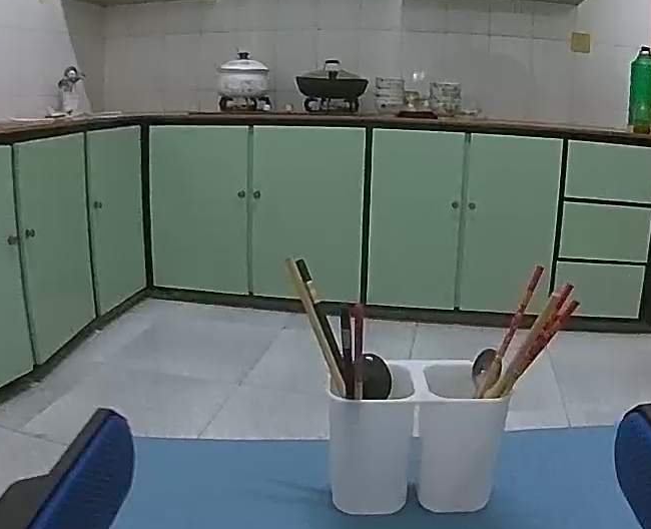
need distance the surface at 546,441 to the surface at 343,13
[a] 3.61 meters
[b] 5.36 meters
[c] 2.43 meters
c
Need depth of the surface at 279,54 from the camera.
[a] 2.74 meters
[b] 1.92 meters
a
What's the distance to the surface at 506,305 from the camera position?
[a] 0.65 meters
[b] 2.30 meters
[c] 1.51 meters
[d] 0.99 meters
b
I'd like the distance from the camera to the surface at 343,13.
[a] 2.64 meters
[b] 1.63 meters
a
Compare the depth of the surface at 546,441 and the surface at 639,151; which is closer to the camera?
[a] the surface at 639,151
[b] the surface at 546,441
b
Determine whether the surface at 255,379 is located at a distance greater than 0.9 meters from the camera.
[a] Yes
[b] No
a
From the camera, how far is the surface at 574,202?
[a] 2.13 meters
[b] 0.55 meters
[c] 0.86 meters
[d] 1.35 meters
a
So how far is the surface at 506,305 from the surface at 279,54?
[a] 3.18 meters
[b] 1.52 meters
b
